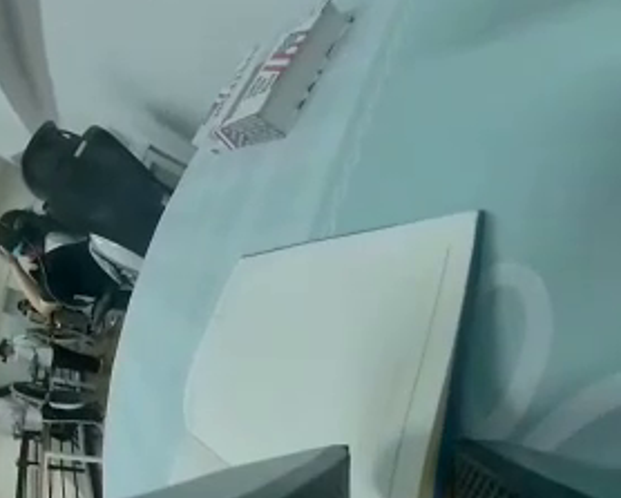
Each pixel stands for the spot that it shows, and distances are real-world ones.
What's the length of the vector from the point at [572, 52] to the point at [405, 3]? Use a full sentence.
Between the point at [572, 52] and the point at [405, 3], the distance is 213 mm.
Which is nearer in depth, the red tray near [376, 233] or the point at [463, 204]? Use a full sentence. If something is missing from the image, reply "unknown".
unknown
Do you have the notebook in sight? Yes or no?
Yes
